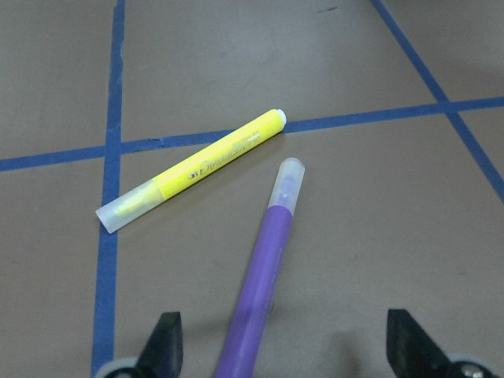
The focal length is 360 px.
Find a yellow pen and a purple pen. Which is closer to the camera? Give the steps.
Yellow pen: at (194, 169), depth ≈ 21.5 cm
Purple pen: at (261, 291), depth ≈ 17.9 cm
Depths: 17.9 < 21.5
Closer: purple pen
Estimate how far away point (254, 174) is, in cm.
22.8
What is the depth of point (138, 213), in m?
0.206
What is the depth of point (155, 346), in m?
0.120
